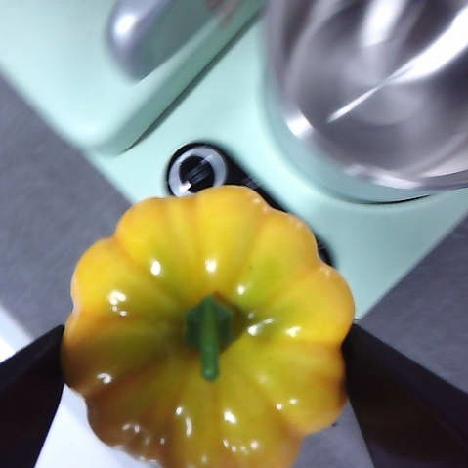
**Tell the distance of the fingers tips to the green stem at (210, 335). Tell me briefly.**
Measured at the fingertips, my distance to the green stem at (210, 335) is 2.5 cm.

